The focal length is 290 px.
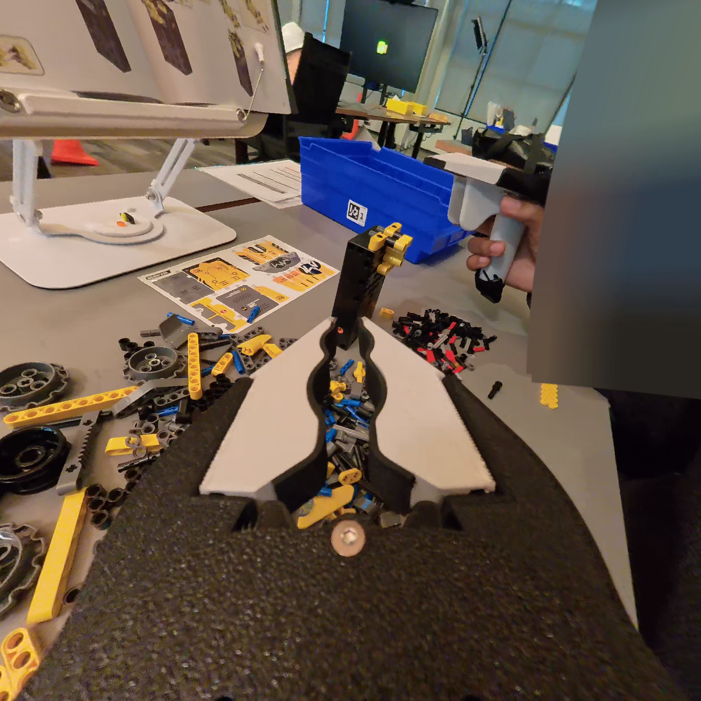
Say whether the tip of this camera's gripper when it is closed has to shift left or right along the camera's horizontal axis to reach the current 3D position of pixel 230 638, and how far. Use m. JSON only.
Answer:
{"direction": "left", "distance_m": 0.017}

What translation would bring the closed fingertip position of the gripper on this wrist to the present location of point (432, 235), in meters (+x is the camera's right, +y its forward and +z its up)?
(0.118, 0.272, 0.152)

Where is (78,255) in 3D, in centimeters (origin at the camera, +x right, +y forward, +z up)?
(-27.9, 30.2, 9.8)

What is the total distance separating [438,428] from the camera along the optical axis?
78 millimetres

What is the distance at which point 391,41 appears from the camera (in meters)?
4.647

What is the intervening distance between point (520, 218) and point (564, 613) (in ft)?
1.057

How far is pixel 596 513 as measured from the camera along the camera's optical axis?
0.721 feet

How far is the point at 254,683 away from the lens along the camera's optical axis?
0.038 m

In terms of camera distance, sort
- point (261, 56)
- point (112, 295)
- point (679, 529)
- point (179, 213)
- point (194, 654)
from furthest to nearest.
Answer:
point (179, 213) > point (261, 56) > point (112, 295) > point (679, 529) > point (194, 654)

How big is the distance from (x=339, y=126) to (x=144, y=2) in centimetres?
287.4

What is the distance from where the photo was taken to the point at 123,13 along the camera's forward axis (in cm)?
21.9

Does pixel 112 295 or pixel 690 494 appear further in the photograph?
pixel 112 295

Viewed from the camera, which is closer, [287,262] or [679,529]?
[679,529]

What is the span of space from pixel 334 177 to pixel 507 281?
323mm

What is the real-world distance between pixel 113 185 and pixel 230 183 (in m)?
0.187

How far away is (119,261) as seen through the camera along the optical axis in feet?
1.016

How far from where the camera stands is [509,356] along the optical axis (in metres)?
0.344

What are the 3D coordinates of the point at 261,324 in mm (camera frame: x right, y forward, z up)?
(-89, 292, 26)

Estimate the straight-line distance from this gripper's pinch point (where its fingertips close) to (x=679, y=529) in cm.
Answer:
26.9

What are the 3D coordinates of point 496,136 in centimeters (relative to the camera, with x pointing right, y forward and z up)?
(68.4, 138.0, 100.4)

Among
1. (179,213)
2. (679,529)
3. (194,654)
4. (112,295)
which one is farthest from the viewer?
(179,213)

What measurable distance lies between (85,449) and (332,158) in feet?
1.596

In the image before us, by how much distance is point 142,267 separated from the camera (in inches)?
12.26

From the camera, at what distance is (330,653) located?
0.131 feet

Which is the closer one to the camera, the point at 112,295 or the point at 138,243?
the point at 112,295

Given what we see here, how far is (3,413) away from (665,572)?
16.97 inches

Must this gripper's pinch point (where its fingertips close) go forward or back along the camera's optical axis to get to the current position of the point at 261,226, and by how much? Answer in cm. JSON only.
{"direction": "forward", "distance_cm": 29.8}
